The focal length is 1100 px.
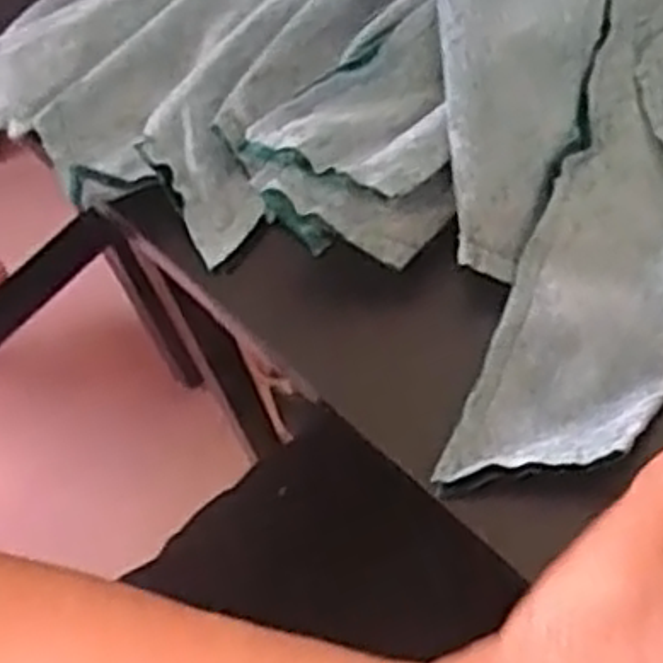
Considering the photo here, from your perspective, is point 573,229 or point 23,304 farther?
point 23,304

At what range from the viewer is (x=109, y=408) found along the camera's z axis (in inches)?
49.08

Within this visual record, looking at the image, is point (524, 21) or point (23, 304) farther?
point (23, 304)

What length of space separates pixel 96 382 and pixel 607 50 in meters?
0.970

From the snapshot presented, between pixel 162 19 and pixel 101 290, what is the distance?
32.75 inches

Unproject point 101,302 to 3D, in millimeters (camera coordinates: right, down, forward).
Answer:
(-236, -32, 1184)

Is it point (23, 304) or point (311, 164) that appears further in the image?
point (23, 304)

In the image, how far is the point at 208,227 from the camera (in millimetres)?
343

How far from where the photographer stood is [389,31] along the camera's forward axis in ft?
1.076

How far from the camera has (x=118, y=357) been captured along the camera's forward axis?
121.6 cm

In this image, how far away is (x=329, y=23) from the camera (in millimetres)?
351

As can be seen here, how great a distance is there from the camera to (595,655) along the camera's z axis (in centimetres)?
18.5

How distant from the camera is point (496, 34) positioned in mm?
322

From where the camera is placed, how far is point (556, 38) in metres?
0.325

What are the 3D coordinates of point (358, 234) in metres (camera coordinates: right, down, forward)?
(0.008, -0.028, 0.318)

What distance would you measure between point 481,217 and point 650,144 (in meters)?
0.063

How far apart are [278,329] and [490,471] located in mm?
86

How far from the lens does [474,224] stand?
0.312 meters

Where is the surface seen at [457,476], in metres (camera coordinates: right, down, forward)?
(0.034, 0.038, 0.295)

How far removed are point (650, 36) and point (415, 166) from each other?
0.095m

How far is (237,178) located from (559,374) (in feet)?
0.393
